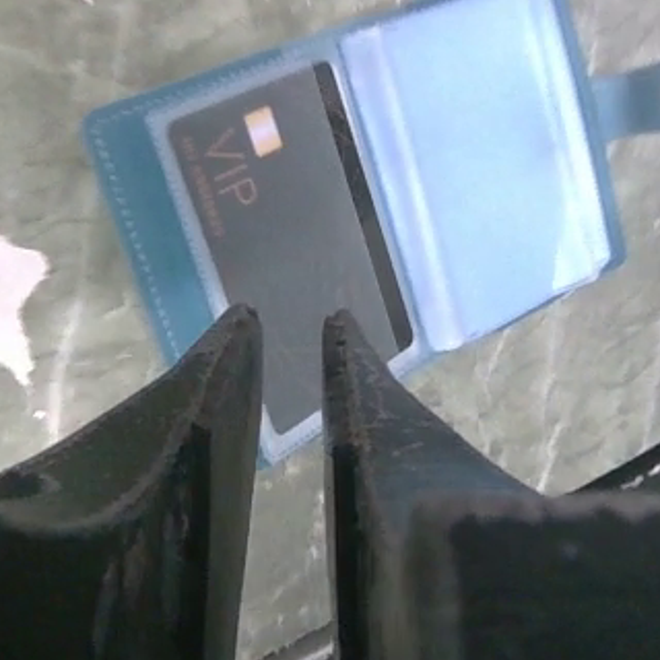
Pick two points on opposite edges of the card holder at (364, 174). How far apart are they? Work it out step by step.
True span ≈ 9.9 cm
Edge pixels: (349, 26), (466, 343)
Span in pixels = √((466 − 349)² + (343 − 26)²) = 338 px
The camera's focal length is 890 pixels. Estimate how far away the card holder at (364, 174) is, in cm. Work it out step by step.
Distance from the camera = focal length × true span ÷ span in pixels = 890 × 9.9 ÷ 338 = 26.1 cm
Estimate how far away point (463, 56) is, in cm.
25.6
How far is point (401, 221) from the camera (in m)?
0.252
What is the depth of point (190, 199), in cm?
21.2
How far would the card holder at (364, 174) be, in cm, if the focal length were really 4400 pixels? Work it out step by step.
Distance from the camera = focal length × true span ÷ span in pixels = 4400 × 9.9 ÷ 338 = 128.9 cm
